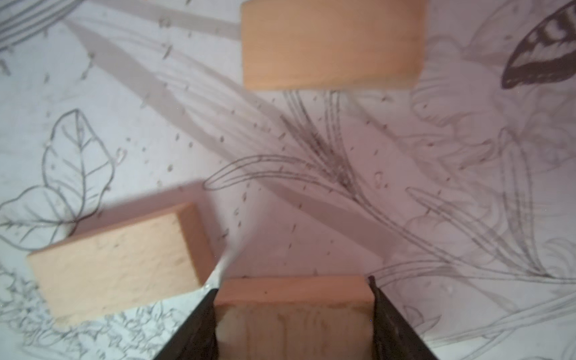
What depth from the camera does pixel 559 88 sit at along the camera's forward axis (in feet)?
0.27

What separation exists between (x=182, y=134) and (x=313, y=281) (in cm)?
7.7

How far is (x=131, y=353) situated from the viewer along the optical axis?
106mm

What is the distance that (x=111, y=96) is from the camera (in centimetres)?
9.0

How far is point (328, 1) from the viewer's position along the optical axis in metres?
0.07

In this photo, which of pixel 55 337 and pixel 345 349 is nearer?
pixel 345 349

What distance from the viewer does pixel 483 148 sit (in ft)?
0.28

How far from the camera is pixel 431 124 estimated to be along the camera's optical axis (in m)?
0.09

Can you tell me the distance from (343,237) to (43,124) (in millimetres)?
128

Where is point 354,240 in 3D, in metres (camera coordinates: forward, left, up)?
(0.095, -0.028, -0.024)

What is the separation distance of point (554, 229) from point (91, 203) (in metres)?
0.19

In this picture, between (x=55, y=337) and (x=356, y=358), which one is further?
(x=55, y=337)

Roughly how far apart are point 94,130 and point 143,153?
0.069 ft

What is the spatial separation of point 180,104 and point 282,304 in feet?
0.26

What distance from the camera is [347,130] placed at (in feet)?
0.29

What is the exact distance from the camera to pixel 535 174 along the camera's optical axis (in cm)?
8.7

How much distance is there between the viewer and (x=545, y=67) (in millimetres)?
81

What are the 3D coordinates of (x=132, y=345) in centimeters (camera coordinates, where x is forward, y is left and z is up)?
(10.6, 7.0, -6.9)

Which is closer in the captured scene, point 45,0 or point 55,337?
point 45,0

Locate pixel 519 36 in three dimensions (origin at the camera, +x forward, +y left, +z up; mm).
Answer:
(80, -86, 50)
